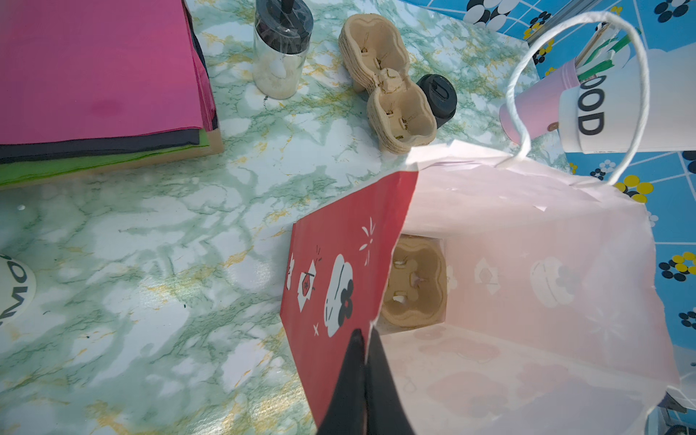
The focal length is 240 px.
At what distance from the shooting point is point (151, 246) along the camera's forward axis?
26.2cm

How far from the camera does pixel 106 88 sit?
23.4 centimetres

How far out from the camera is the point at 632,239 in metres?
0.185

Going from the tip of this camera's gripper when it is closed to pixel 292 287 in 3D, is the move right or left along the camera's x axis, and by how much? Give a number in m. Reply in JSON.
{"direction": "left", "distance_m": 0.069}

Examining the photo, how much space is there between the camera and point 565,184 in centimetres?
16.5

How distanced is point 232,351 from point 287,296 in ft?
0.279

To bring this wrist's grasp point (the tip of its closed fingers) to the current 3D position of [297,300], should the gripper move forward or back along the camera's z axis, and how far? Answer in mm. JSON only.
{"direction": "forward", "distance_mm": 118}

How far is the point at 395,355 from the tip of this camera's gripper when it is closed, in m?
0.188

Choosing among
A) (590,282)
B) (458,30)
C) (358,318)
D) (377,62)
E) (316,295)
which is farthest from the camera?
(458,30)

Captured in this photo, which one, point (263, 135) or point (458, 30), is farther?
point (458, 30)

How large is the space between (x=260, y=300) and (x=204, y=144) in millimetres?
176

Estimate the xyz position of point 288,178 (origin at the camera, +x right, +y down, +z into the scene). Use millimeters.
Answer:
(-105, -30, 341)

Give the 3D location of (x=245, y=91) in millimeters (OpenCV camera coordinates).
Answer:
(-167, -146, 345)

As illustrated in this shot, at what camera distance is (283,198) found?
33.3cm

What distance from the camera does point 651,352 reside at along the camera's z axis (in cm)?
17.5

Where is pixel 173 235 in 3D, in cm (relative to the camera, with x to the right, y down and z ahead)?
(-21.4, 3.6, 27.2)

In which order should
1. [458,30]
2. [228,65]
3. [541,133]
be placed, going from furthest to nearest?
[458,30], [541,133], [228,65]

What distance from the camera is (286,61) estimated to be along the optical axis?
11.64 inches

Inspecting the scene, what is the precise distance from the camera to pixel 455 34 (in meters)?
0.592

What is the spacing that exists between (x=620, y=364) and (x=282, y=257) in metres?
0.330

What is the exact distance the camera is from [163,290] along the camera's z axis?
0.847ft

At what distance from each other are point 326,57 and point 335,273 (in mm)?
392

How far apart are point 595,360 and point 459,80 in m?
0.523

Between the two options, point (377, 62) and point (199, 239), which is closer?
point (199, 239)

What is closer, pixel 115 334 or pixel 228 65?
pixel 115 334

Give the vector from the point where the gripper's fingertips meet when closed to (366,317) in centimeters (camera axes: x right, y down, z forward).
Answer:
(0.2, -1.1, -0.6)

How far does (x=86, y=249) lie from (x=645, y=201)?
1.039 meters
